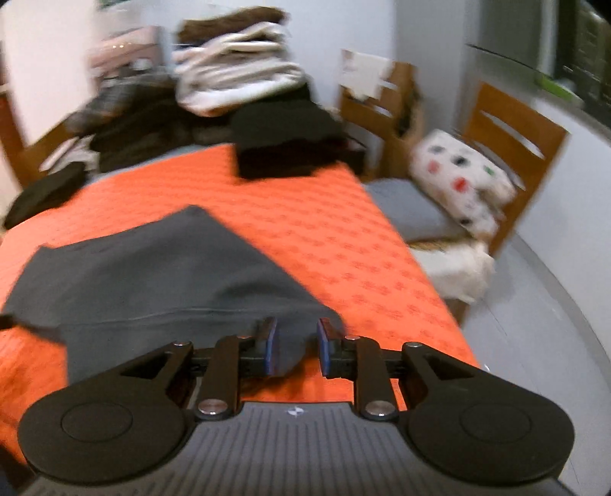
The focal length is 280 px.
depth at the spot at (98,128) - 43.4 cm
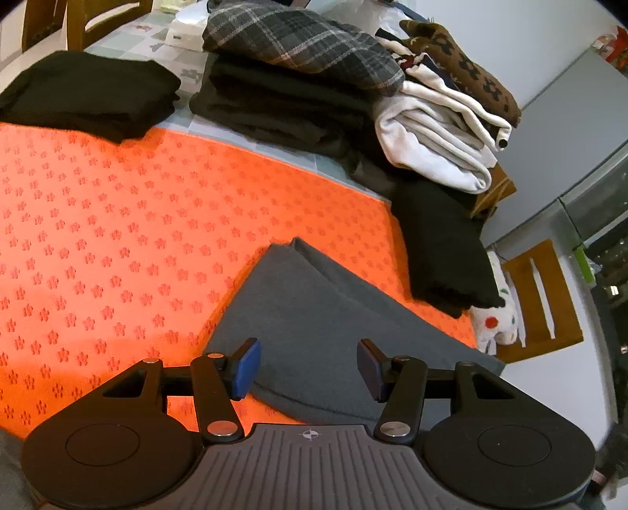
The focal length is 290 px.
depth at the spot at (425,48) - 30.0 cm
